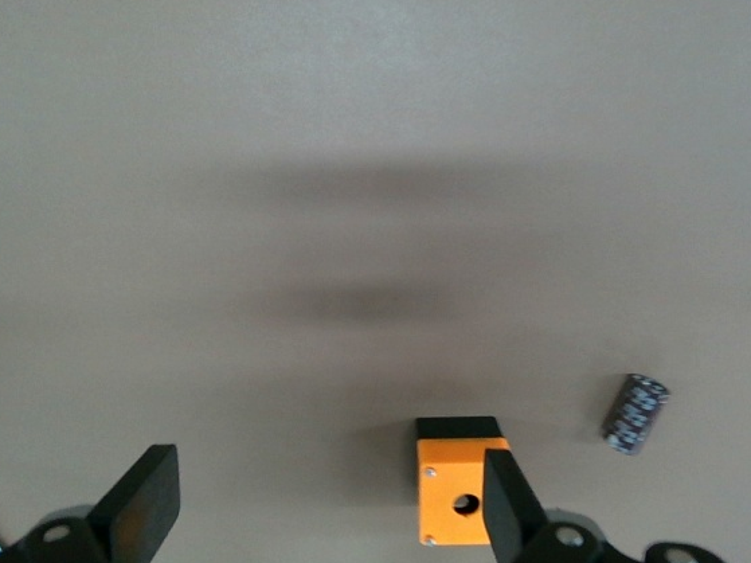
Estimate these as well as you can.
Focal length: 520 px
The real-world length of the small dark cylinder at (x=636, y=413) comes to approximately 0.067 m.
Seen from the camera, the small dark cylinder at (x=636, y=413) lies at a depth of 0.419 m.
